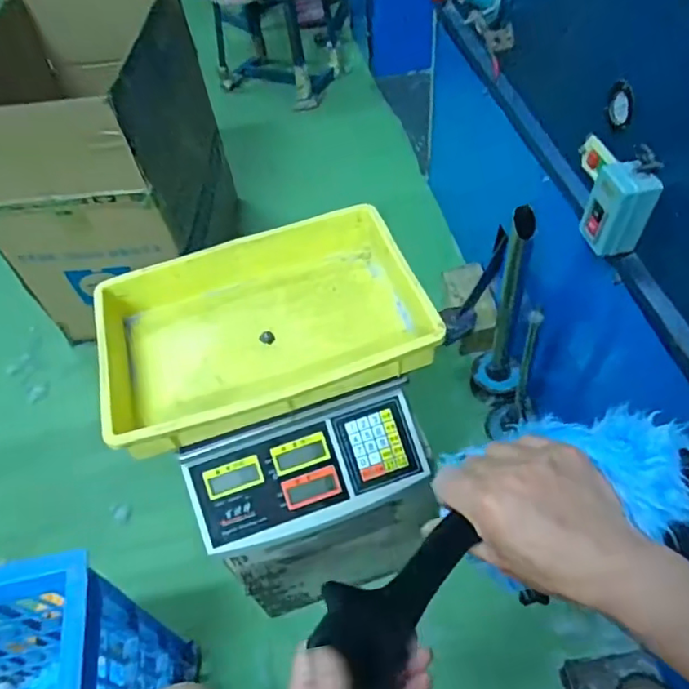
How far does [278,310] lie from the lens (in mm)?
698

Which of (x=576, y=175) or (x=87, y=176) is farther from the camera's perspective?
(x=87, y=176)

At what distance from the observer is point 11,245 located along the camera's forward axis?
3.692 ft

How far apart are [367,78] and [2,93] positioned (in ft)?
4.080

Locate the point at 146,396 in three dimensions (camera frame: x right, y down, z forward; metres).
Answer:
(-0.226, 0.059, 0.645)

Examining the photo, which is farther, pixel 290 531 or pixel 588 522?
pixel 290 531

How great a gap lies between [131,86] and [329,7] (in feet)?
4.213

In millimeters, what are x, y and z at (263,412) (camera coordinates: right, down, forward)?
(-85, 72, 593)

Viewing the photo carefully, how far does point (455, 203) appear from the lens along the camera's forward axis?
1514mm

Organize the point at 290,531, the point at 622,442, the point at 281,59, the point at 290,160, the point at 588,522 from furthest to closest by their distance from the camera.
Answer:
1. the point at 281,59
2. the point at 290,160
3. the point at 290,531
4. the point at 622,442
5. the point at 588,522

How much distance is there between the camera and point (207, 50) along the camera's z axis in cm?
196.8

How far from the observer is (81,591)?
0.590 meters

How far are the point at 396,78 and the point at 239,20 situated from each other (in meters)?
0.698

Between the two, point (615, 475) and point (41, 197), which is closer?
point (615, 475)

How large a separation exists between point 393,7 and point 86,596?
198.8 cm

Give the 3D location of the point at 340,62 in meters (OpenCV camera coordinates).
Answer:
(-0.016, -1.032, 2.068)

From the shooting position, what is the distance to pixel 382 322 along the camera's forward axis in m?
0.667

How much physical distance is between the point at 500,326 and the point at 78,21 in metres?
1.209

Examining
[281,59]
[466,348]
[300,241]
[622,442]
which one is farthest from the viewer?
[281,59]

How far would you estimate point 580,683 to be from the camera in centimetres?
83.4

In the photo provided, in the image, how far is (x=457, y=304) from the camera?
127.2 centimetres

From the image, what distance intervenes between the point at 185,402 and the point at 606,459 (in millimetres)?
432

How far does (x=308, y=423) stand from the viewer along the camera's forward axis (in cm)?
63.4
